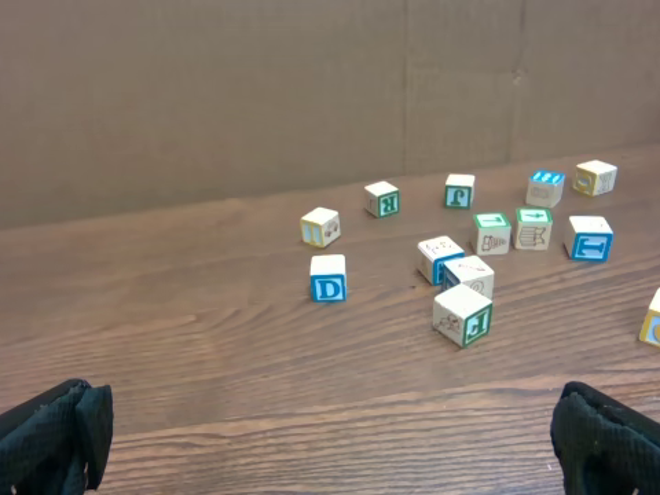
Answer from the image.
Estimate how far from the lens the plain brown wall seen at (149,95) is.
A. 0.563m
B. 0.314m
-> A
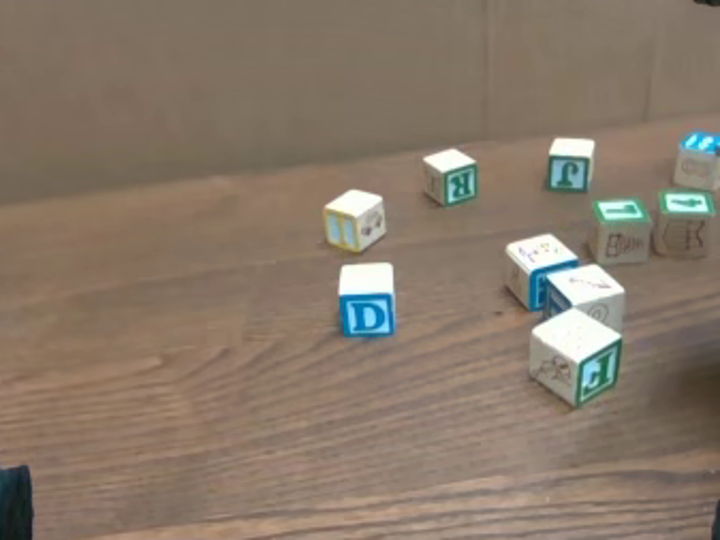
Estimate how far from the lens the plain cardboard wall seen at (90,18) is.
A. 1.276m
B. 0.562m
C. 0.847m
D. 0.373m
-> B
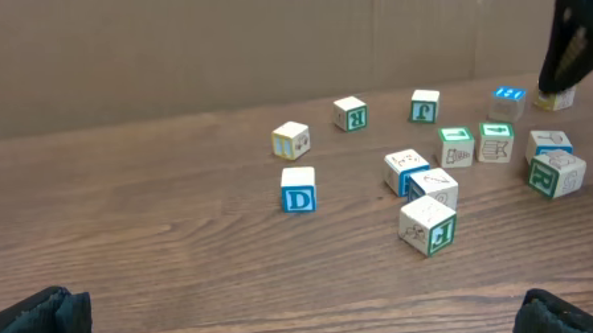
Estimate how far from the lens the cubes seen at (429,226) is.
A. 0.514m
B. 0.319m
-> B
